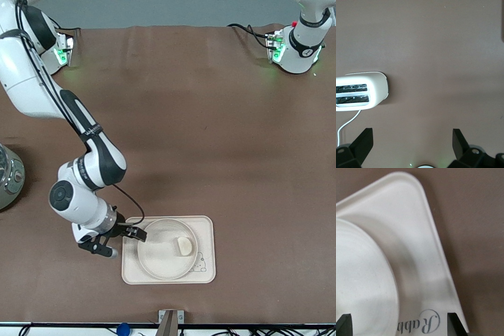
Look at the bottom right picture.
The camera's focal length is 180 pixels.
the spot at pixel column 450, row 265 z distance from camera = 0.20m
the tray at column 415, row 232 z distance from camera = 0.21m
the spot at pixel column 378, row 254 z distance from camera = 0.22m
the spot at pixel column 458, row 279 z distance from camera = 0.20m
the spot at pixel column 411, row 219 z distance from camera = 0.21m
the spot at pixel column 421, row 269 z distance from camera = 0.21m
